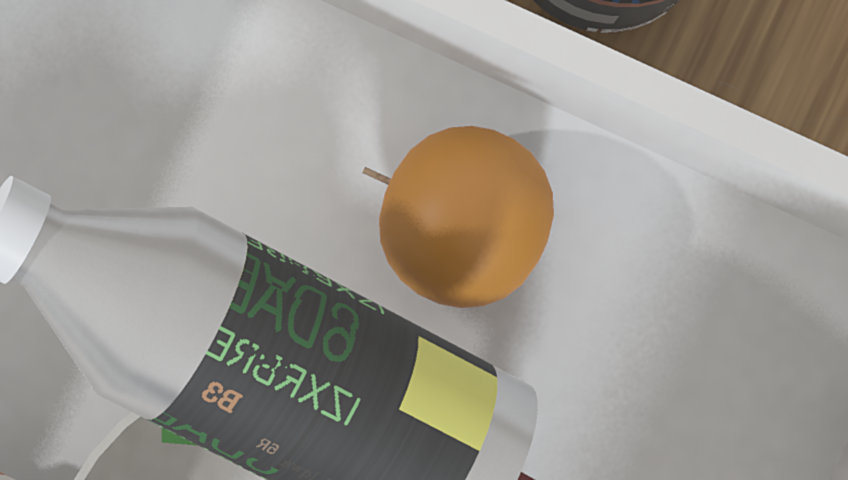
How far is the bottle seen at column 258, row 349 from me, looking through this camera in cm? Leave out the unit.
84.2
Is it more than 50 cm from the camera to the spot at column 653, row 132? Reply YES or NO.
YES
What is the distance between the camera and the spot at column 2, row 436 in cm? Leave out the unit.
101.6
